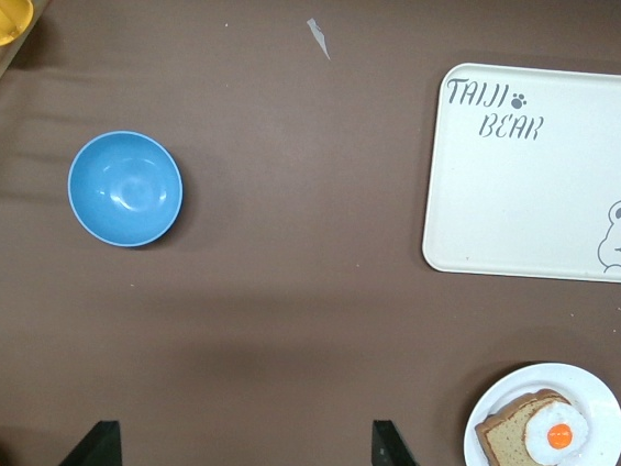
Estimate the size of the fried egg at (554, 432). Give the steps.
Actual size ~ 8.8 cm
Opposite edges: (531, 456), (577, 411)
Size in the image = sqrt((577 - 531)**2 + (456 - 411)**2) = 64 px
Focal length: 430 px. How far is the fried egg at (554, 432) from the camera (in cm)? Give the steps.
Depth = focal length * actual size / size in the image = 430 * 8.8 / 64 = 59.1 cm
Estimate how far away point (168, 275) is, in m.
0.570
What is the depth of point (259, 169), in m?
0.555
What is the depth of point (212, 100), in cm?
54.2
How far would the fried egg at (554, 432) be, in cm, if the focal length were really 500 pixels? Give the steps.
Depth = focal length * actual size / size in the image = 500 * 8.8 / 64 = 68.8 cm
